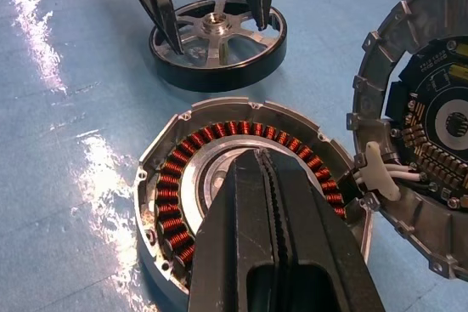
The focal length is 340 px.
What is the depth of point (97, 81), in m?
0.211
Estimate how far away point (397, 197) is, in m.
0.123
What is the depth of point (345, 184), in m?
0.146
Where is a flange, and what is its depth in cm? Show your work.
Location: (228, 56)
Opposite edges: (149, 44), (285, 44)
Size in pixels = 285 - 149 = 136 px
Physical size ≈ 8.5 cm
Distance = focal length × physical size / size in pixels = 340 × 8.5 / 136 = 21.2 cm
